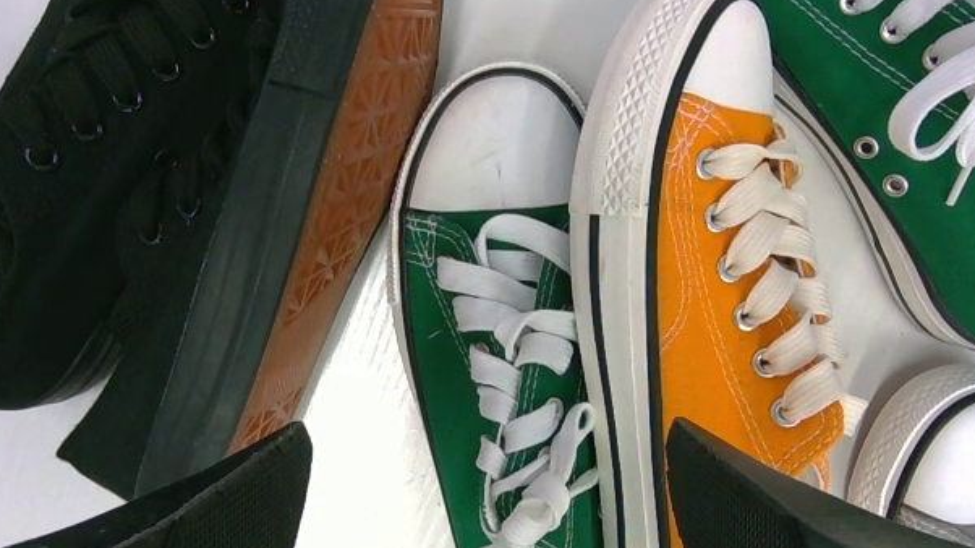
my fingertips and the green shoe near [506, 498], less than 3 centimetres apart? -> no
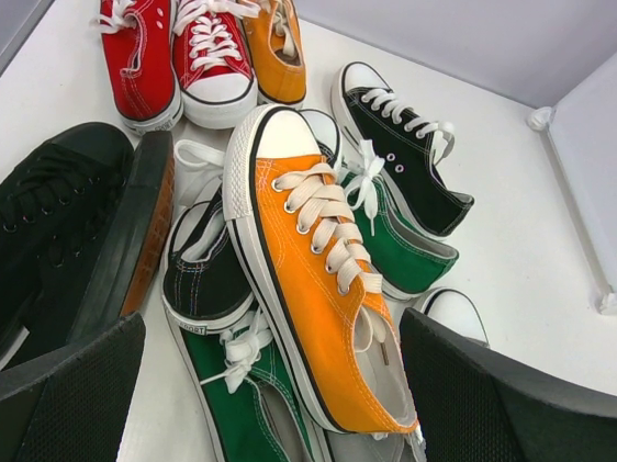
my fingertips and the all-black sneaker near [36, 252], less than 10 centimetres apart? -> no
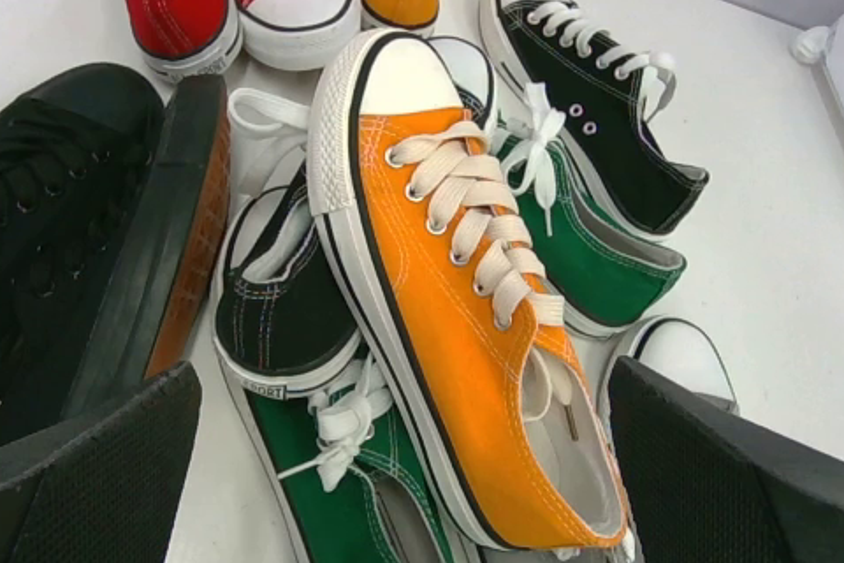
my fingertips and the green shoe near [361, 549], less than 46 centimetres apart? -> yes
